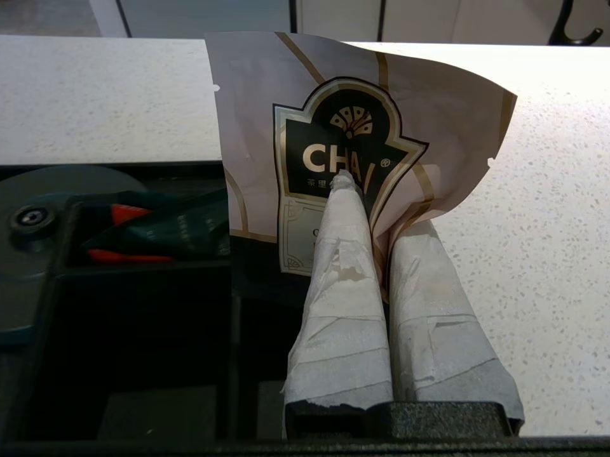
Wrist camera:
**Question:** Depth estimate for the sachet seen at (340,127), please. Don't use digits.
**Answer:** eleven centimetres

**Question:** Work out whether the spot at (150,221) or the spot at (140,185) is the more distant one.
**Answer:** the spot at (140,185)

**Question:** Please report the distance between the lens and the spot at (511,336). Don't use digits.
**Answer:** twenty-six centimetres

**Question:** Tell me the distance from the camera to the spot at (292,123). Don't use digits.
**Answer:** eleven centimetres

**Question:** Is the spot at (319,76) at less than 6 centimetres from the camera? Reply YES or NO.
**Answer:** NO

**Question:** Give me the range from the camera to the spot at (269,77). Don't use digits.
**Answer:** eleven centimetres

